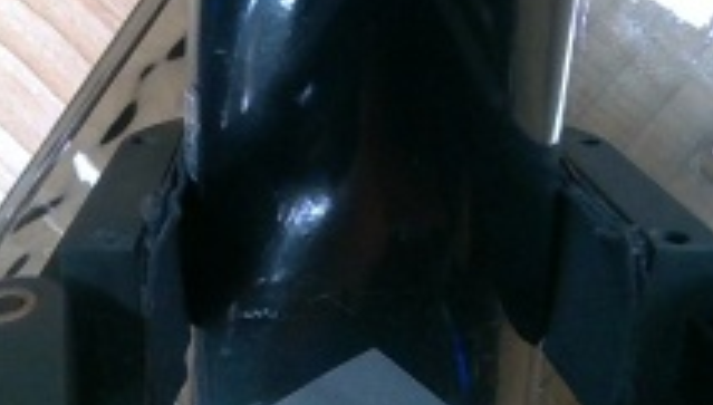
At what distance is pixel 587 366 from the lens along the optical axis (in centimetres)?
8.4

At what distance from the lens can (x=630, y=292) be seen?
0.076 m

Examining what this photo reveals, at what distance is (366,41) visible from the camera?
73 millimetres

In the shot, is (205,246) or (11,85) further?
(11,85)

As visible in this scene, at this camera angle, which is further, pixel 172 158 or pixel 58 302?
pixel 172 158

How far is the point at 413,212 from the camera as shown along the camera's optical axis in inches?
3.09

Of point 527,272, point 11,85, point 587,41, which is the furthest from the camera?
point 11,85

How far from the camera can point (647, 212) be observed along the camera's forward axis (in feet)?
0.261

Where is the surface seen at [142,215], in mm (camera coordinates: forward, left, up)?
(74, 22, -1)

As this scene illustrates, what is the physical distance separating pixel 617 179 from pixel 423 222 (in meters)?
0.025

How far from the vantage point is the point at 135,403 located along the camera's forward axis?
7.4cm

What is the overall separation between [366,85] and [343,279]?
21 millimetres

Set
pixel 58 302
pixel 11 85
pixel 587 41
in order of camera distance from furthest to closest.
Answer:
pixel 11 85 > pixel 587 41 > pixel 58 302

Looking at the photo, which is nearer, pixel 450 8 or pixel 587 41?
pixel 450 8

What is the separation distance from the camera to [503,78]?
7.7 centimetres

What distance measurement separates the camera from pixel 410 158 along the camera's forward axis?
0.077m

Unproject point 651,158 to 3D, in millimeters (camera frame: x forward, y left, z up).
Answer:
(146, -57, 9)

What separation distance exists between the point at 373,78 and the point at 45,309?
0.038 meters

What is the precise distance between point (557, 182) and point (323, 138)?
0.031m

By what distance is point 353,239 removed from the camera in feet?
0.258

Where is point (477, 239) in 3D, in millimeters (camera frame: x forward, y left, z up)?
(81, -13, -4)

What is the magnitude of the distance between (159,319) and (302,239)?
0.056 ft
